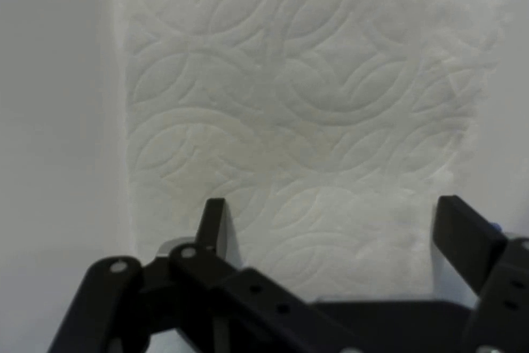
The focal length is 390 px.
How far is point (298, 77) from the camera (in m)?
0.149
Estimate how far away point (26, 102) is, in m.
0.149
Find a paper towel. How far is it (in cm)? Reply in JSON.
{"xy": [306, 102], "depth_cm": 15.2}
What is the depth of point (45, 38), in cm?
14.1
